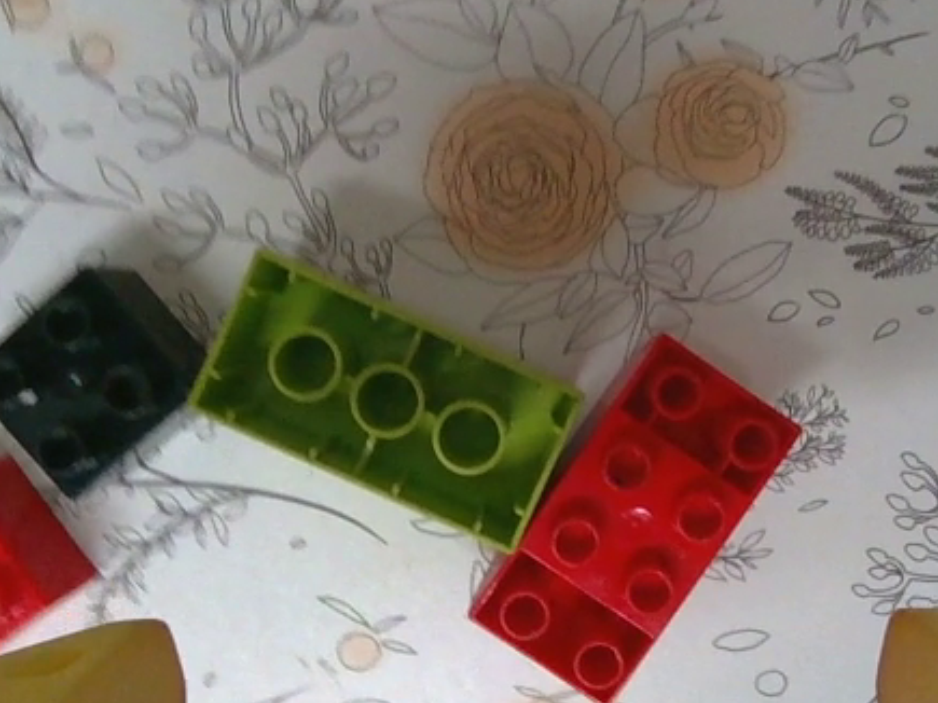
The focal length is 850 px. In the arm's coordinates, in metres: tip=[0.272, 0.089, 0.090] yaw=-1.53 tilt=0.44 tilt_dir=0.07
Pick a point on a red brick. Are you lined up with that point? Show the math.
Red brick: at (639, 514)
Going straight down, the gripper lands at: (532, 535)
Gap right in the picture ≈ 0.019 m
Gap up in the picture ≈ 0.002 m
Picture right, in the arm's axes = (cos(yaw), sin(yaw)) = (cos(-1.53), sin(-1.53)) = (0.041, -0.999)
Picture up, in the arm's axes = (-sin(yaw), cos(yaw)) = (0.999, 0.041)
Move = gap right × picture right + gap up × picture up = 0.019 × (0.041, -0.999) + 0.002 × (0.999, 0.041) = (0.003, -0.019) m
Goal = tip + move = (0.272, 0.089) + (0.003, -0.019) = (0.275, 0.070) m
Length of the move = √(0.003² + (-0.019)²) = 0.019 m
Lined up (within 0.02 m)? 0.019 < 0.02, so yes
